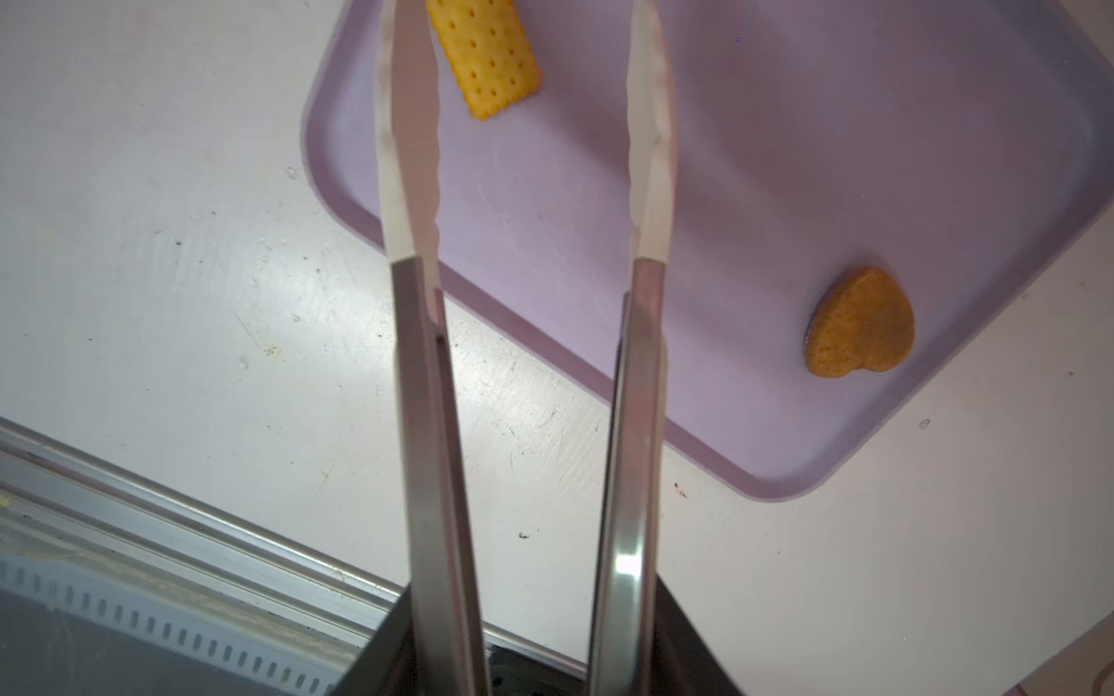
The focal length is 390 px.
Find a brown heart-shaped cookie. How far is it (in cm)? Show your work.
Pixel: (860, 329)
Endpoints: (851, 275), (863, 368)
Span in the image = sqrt((863 - 851)^2 + (368 - 275)^2) = 94 px
Actual span: about 4.7 cm
Depth = focal length * actual span / span in the image = 390 * 4.7 / 94 = 19.5 cm
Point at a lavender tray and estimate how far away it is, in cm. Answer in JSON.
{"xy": [899, 134], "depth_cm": 17.8}
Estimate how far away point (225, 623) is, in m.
0.272
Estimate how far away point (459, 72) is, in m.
0.164
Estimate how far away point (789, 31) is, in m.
0.165
